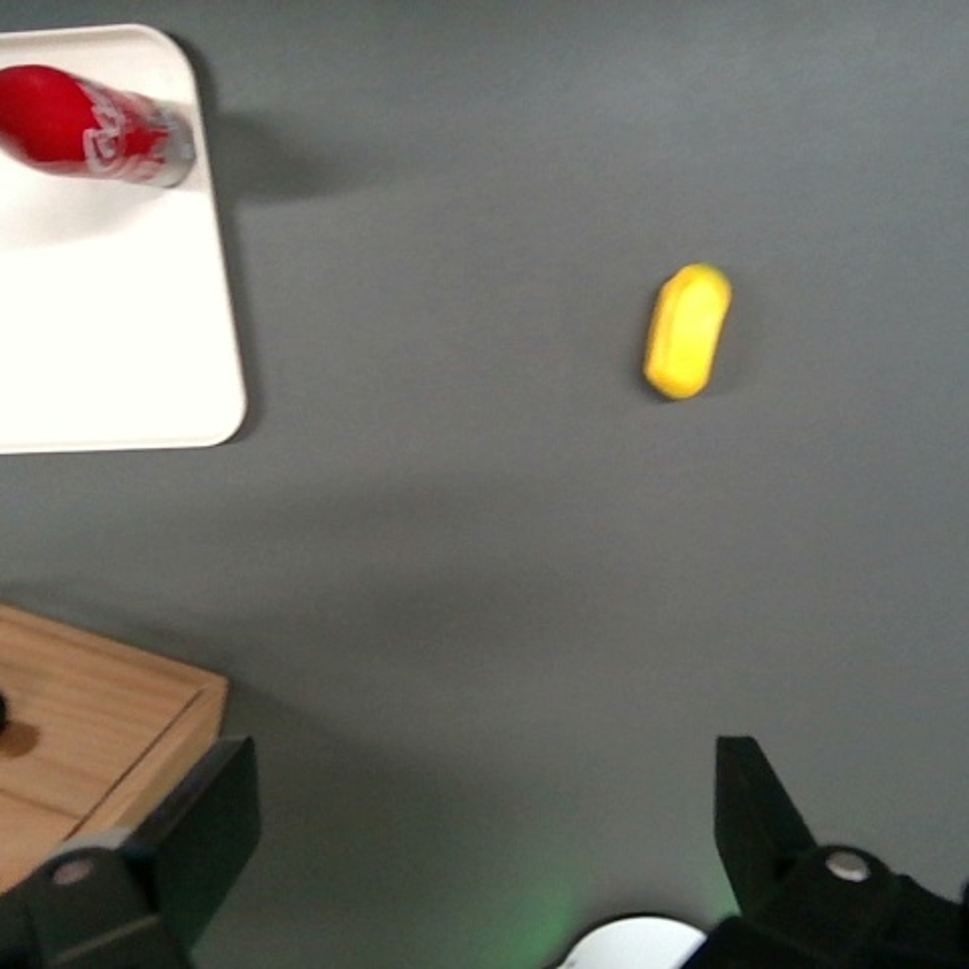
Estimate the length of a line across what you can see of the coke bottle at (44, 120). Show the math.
True span ≈ 5.2 cm
Opposite edges: (29, 167), (61, 69)
Apparent span = √((61 - 29)² + (167 - 69)²) = 103 px
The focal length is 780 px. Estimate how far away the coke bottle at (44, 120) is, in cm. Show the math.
Depth = focal length × true span / apparent span = 780 × 5.2 / 103 = 39.4 cm
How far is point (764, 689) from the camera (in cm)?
59.5
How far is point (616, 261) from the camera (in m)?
0.505
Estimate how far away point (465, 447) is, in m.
0.549
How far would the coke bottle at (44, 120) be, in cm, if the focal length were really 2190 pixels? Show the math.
Depth = focal length × true span / apparent span = 2190 × 5.2 / 103 = 110.6 cm
